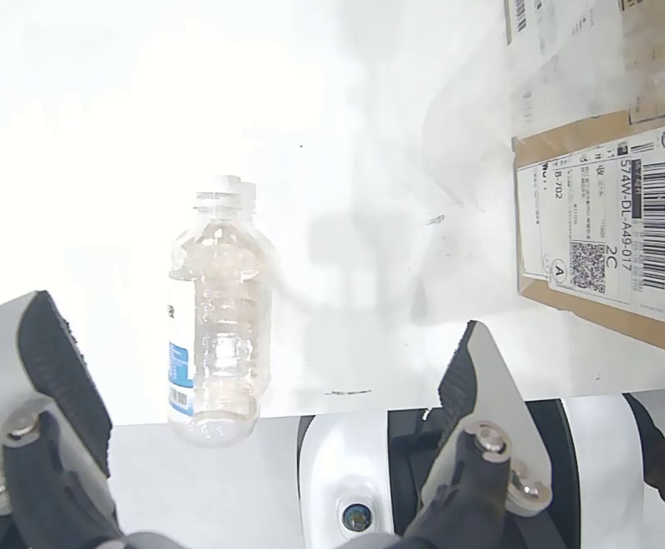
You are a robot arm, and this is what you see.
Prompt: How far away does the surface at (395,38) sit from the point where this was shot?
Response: 289 mm

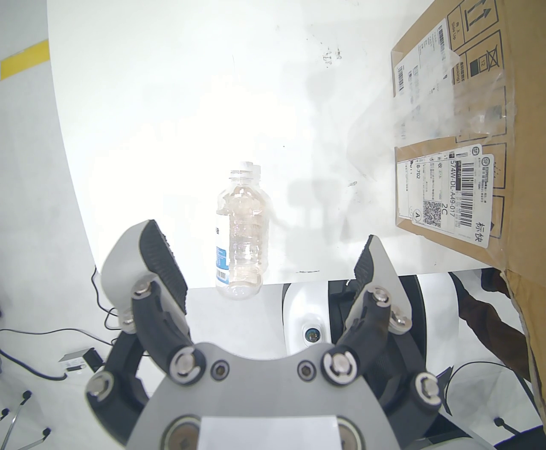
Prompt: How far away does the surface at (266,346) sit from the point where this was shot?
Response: 1079 mm

